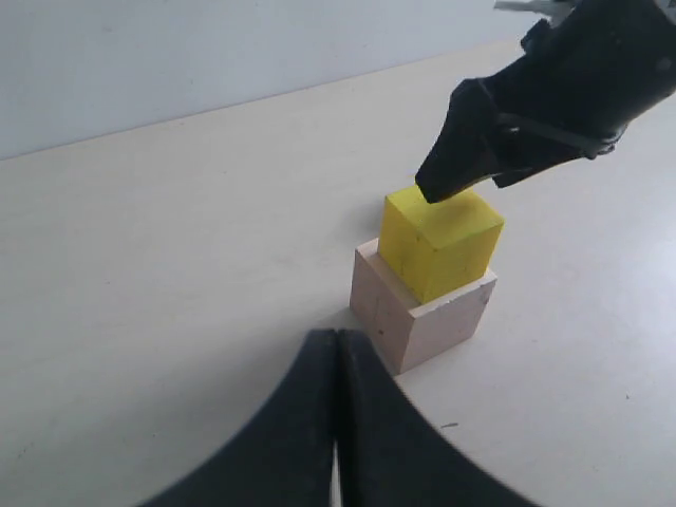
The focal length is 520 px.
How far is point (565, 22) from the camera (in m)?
0.237
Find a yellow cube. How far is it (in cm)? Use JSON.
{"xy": [437, 247], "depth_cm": 33.2}
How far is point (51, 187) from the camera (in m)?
0.556
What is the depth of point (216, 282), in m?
0.479
